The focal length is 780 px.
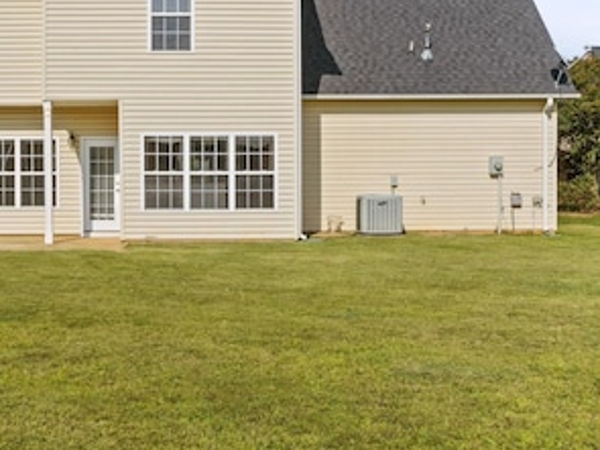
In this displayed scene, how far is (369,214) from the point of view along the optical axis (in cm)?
1780

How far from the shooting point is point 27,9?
16.5m

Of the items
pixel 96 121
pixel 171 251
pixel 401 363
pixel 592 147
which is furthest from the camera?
pixel 592 147

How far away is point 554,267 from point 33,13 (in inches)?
464

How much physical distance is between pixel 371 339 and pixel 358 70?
481 inches

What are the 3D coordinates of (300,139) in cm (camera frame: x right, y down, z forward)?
(-1, -185, 1685)

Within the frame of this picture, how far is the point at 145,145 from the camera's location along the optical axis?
1634 cm

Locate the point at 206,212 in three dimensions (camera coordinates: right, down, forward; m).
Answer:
(-2.00, -0.27, 16.60)

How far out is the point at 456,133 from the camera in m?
18.5

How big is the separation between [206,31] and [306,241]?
16.0ft

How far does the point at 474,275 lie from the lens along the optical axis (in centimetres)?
1159

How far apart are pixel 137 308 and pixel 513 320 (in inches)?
157

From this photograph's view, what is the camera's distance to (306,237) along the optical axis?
17.3m

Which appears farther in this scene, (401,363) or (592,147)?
(592,147)

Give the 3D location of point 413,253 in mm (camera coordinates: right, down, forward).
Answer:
(2021, 494, 14297)

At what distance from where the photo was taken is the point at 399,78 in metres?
18.4

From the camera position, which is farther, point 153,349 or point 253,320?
point 253,320

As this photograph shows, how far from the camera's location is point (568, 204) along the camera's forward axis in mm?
26619

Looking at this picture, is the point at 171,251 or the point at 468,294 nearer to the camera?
the point at 468,294

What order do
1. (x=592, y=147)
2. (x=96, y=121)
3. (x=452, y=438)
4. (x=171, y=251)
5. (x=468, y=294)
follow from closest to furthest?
(x=452, y=438), (x=468, y=294), (x=171, y=251), (x=96, y=121), (x=592, y=147)

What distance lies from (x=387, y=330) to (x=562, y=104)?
21124mm

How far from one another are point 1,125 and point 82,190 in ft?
7.69

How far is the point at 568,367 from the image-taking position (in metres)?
6.39
